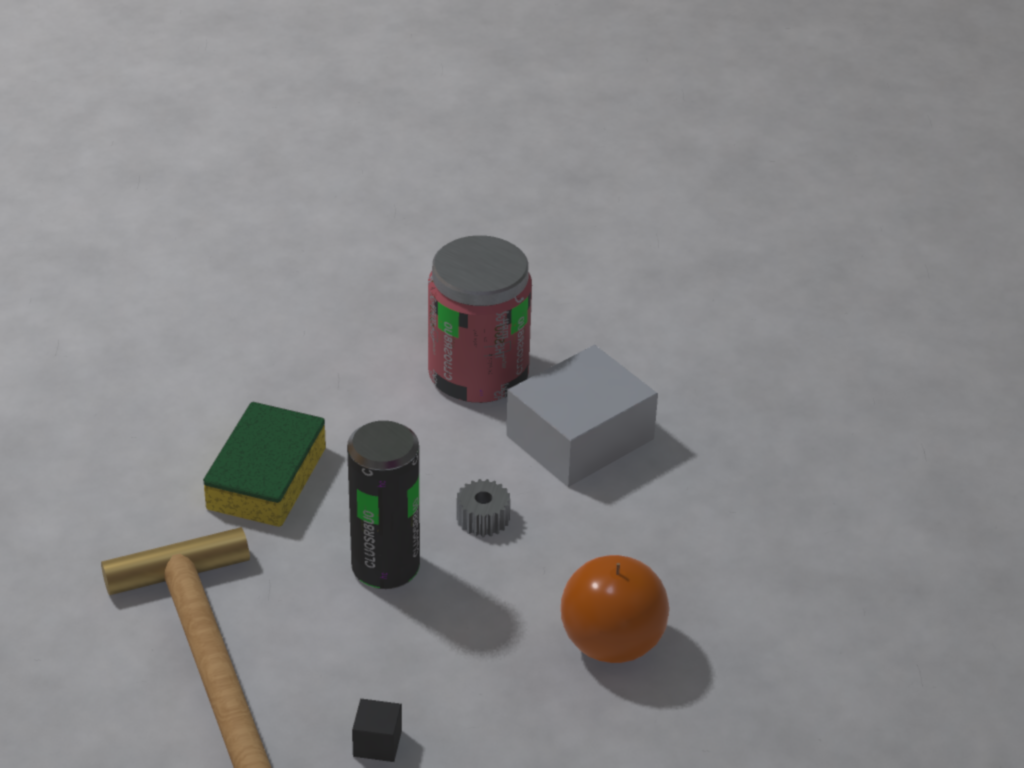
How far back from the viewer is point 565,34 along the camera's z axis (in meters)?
2.28

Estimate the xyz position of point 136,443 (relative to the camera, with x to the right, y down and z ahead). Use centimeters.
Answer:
(-30.9, 4.9, 178.4)

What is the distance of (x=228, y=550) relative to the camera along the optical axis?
1664 mm

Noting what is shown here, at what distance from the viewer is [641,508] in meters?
1.74

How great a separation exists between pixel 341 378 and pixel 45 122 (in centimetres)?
49.0

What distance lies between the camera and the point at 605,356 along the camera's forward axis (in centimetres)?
180.1

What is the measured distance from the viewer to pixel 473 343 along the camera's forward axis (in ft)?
5.84

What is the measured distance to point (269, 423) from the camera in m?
1.76

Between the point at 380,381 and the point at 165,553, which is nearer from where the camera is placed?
the point at 165,553

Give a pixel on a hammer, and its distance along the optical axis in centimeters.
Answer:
(199,626), 159.8 centimeters

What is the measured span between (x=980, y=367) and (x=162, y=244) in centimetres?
74.4

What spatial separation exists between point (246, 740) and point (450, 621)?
199 mm

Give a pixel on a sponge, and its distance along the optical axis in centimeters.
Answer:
(265,464), 172.0 centimeters

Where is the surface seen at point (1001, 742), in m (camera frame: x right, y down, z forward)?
(0.354, 0.259, 1.566)

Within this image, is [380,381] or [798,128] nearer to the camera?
[380,381]

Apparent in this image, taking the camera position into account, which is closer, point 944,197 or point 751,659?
point 751,659

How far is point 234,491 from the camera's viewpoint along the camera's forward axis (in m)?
1.70

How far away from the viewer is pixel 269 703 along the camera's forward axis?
157.7 cm

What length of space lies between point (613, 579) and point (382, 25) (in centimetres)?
90.0
